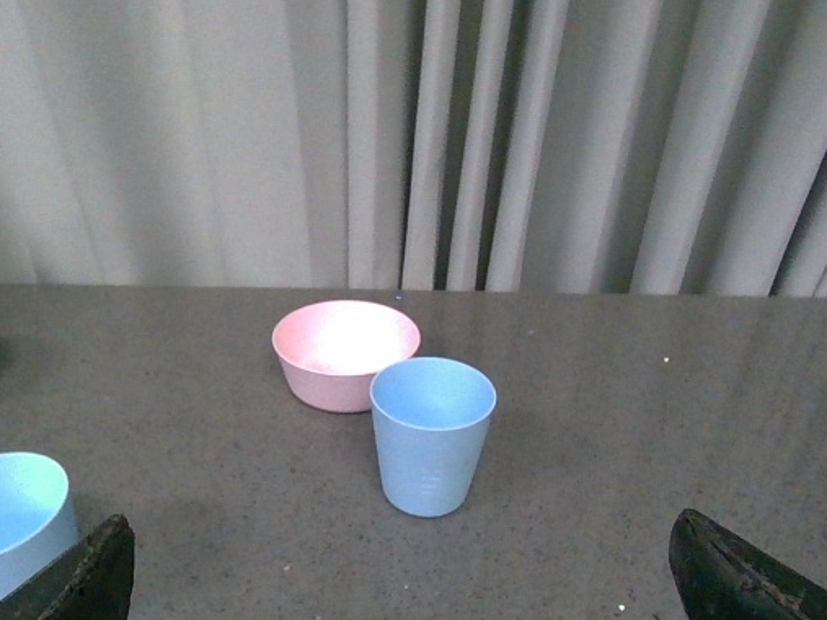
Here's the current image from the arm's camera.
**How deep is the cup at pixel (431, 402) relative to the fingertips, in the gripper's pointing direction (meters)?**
0.296

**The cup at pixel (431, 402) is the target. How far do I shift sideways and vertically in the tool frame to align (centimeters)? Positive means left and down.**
-4.8, 15.9

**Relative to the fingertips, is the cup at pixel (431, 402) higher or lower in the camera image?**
higher

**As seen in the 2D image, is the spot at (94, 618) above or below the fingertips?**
below

